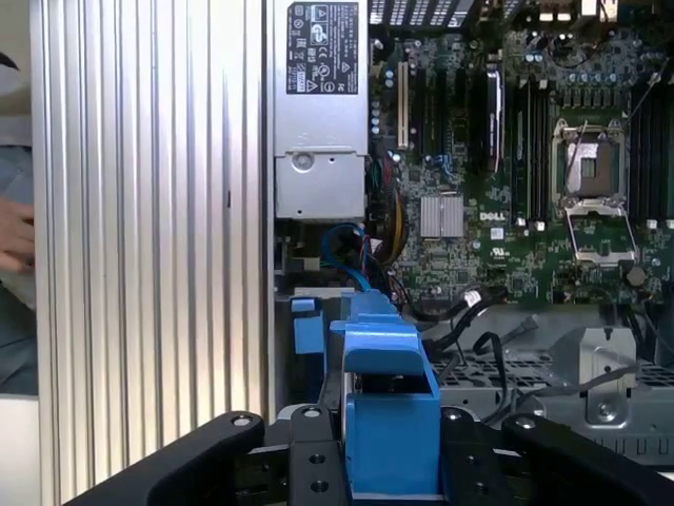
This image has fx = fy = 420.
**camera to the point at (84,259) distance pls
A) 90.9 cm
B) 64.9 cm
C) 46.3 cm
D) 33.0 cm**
C

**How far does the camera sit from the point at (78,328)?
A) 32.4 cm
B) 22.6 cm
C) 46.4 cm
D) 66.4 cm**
C

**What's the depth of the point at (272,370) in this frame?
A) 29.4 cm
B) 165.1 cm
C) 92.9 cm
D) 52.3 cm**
A

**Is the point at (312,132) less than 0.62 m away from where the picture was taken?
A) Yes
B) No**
A

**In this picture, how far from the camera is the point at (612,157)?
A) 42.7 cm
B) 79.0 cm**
A

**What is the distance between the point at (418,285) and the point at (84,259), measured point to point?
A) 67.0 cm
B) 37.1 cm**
B

